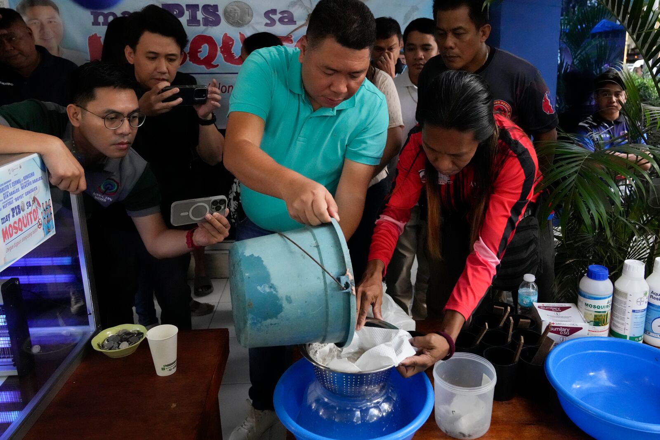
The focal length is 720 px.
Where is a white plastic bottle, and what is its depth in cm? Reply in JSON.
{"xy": [630, 303], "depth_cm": 214.4}
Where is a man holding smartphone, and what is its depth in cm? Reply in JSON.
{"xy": [167, 152], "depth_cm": 343.2}
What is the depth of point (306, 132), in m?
2.433
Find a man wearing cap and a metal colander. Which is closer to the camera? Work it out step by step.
Man wearing cap: pixel (609, 118), depth ≈ 459.7 cm
Metal colander: pixel (350, 379), depth ≈ 183.2 cm
Comparison: 183.2 < 459.7
Answer: metal colander
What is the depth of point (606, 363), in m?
2.057
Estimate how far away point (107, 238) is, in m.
2.991
